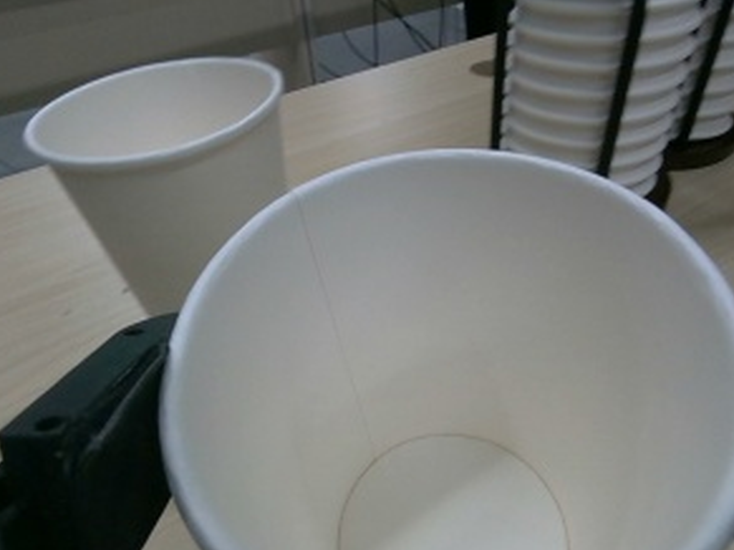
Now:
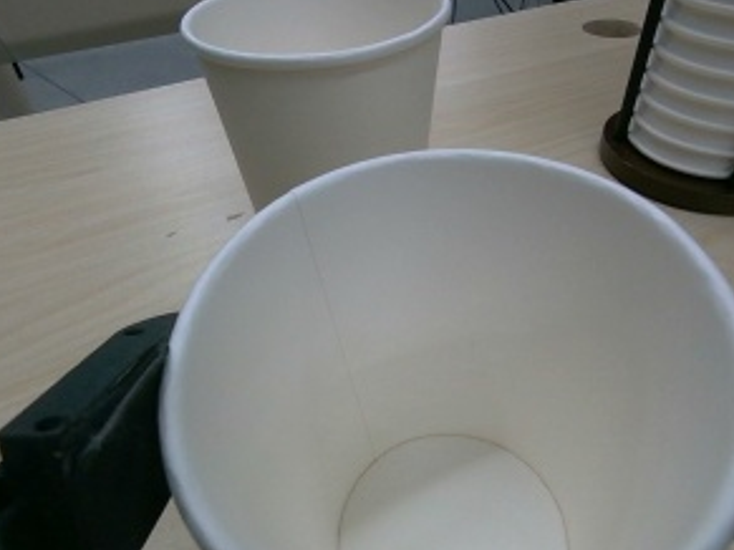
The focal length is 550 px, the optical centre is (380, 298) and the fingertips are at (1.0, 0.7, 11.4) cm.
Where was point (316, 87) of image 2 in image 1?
[174, 179]
